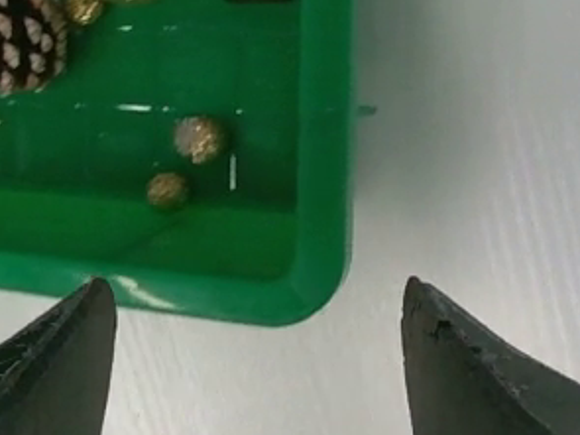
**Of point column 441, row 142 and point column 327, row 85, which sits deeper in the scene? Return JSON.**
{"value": "point column 441, row 142"}

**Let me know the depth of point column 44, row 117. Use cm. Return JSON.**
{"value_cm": 26}

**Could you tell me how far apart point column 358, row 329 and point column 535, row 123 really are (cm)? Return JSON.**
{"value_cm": 8}

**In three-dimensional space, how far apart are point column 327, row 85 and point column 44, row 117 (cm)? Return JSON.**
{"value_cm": 13}

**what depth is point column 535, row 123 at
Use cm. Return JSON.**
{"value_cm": 22}

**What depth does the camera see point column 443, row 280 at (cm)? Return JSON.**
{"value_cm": 23}

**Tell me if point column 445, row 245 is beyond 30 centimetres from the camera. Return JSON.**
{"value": false}

